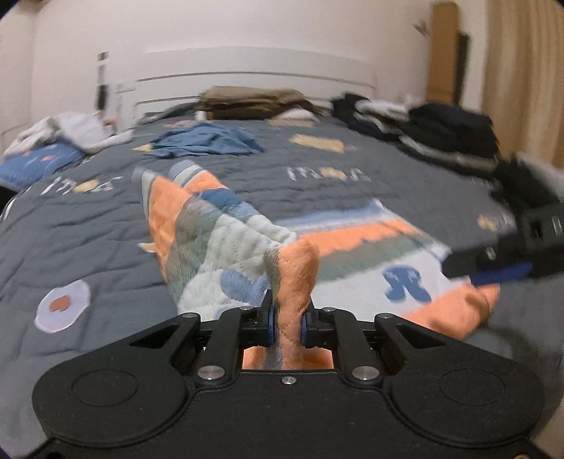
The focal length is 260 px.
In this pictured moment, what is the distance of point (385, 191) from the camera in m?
0.509

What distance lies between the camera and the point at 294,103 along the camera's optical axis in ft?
4.736

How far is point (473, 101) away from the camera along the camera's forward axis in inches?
53.59

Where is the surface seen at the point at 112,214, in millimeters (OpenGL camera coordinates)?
(-266, 29, -334)

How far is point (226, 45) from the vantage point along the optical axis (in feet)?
4.503

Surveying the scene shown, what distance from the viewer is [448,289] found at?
0.689 feet

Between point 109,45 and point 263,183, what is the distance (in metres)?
1.850

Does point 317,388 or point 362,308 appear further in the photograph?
point 362,308

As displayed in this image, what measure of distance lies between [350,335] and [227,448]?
0.055m

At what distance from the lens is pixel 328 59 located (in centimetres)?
153.1

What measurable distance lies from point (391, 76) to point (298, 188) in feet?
5.959

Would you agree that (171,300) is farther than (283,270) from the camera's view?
Yes

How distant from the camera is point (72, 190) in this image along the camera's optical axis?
0.407 m

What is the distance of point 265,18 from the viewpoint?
52.26 inches

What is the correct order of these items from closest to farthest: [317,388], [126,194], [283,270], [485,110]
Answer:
[317,388], [283,270], [126,194], [485,110]

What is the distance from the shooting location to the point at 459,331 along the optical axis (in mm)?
170

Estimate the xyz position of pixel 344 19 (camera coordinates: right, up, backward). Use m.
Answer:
(0.393, 1.534, -1.400)

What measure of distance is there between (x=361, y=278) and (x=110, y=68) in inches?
80.52

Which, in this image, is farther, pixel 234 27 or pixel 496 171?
pixel 234 27

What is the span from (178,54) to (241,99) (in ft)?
2.090

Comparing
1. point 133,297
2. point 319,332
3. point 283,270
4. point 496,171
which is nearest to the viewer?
point 319,332

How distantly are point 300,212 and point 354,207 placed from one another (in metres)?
0.096

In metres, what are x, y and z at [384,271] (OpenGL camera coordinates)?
(0.089, -0.035, -0.237)
